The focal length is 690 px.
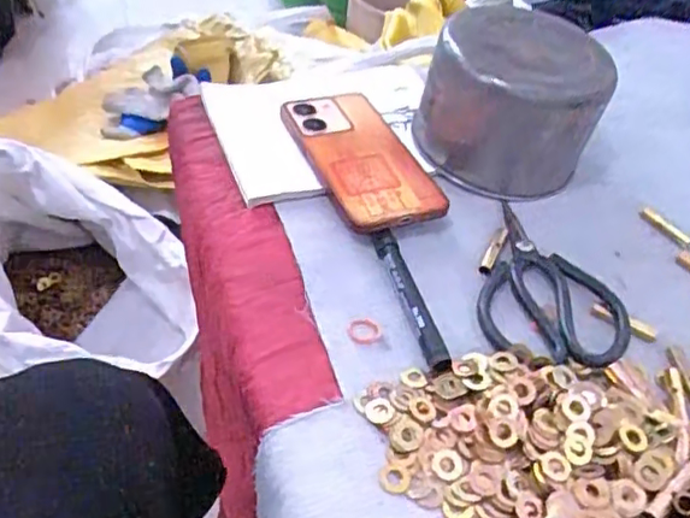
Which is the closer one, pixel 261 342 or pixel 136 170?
pixel 261 342

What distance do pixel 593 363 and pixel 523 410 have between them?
0.07m

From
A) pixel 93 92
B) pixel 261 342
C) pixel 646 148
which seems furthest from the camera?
pixel 93 92

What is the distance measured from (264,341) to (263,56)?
28.01 inches

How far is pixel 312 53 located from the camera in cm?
105.2

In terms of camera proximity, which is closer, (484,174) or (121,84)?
(484,174)

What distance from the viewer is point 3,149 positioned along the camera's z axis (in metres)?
0.68

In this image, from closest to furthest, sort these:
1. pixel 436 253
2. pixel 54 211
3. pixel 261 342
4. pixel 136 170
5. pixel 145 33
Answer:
pixel 261 342 < pixel 436 253 < pixel 54 211 < pixel 136 170 < pixel 145 33

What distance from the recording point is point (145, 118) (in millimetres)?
915

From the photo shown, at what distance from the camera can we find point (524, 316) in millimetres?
452

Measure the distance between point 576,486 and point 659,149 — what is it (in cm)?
34.1

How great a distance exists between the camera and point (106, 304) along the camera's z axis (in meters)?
0.91

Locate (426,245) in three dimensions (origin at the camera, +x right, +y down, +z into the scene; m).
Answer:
(0.056, -0.010, 0.476)

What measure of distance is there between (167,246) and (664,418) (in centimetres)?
48.6

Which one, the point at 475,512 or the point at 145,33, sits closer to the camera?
the point at 475,512

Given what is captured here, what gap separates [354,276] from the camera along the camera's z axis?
0.45 m

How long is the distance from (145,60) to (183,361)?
619 millimetres

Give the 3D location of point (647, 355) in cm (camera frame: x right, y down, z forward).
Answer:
(19.2, 6.2, 44.1)

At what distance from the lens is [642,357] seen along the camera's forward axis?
1.440 feet

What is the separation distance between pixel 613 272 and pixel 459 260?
11.1 centimetres

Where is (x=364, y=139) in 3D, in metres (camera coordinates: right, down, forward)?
(0.015, -0.091, 0.526)

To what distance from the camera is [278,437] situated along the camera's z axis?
14.94 inches

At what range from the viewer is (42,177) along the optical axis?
2.321 feet
